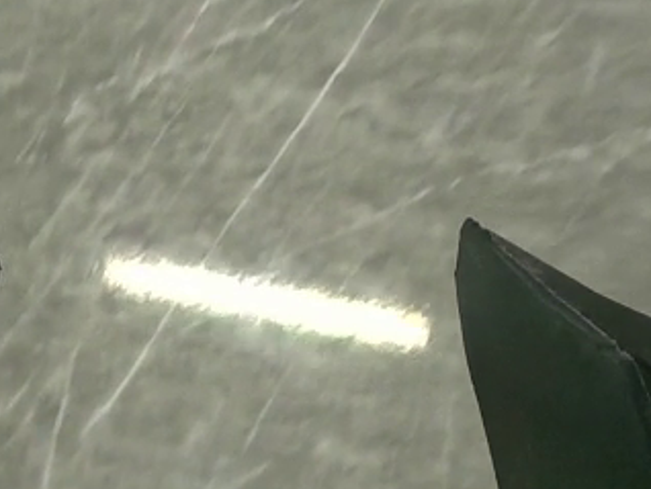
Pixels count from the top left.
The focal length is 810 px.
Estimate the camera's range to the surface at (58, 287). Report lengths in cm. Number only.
46.5
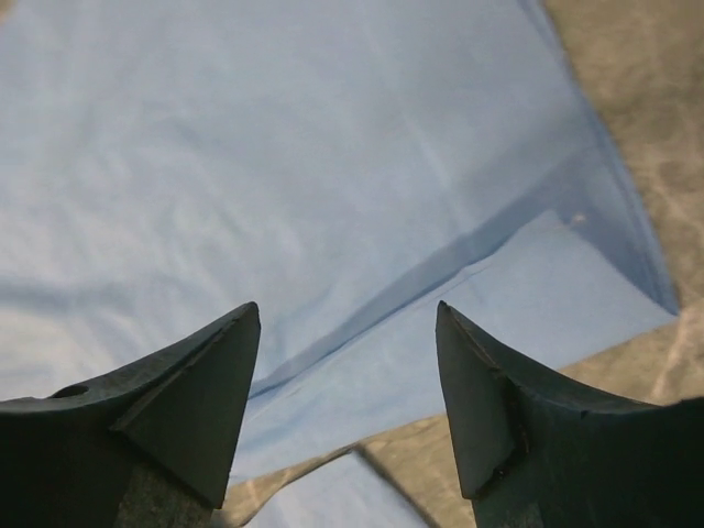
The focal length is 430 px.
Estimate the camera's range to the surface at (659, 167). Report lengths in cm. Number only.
20.2
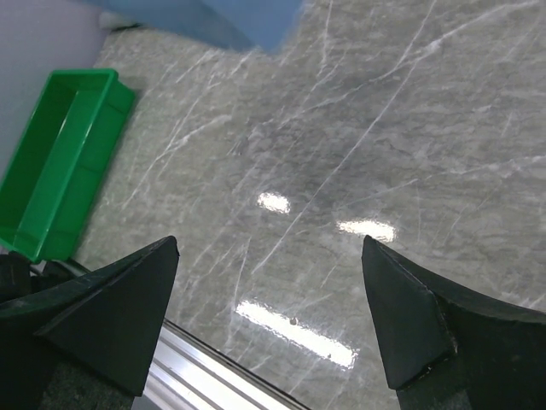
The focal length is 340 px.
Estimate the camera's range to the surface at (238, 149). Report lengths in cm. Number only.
49.2
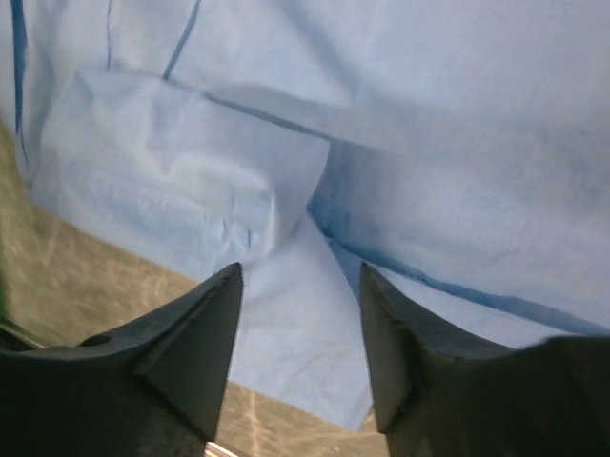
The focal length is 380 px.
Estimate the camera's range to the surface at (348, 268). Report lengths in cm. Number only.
27.6
